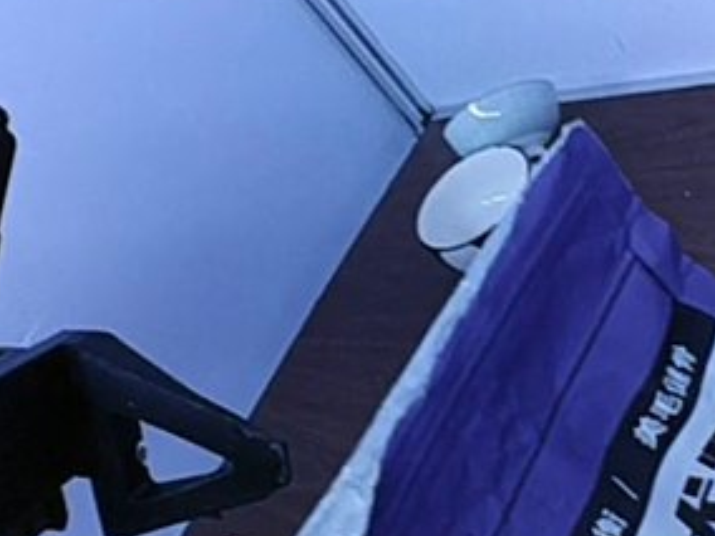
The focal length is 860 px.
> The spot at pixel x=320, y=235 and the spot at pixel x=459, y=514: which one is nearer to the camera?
The spot at pixel x=459, y=514, I think.
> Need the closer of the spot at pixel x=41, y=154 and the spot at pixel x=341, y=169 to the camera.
The spot at pixel x=41, y=154 is closest.
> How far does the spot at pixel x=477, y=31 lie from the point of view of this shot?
The spot at pixel x=477, y=31 sits about 86.1 cm away.
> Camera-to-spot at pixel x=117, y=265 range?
The depth is 81.3 cm.
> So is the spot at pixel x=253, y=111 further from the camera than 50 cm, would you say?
yes
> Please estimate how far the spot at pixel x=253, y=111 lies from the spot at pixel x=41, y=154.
It comes to 24.1 cm.
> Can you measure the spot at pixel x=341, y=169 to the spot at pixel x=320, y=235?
I get 8.0 cm.
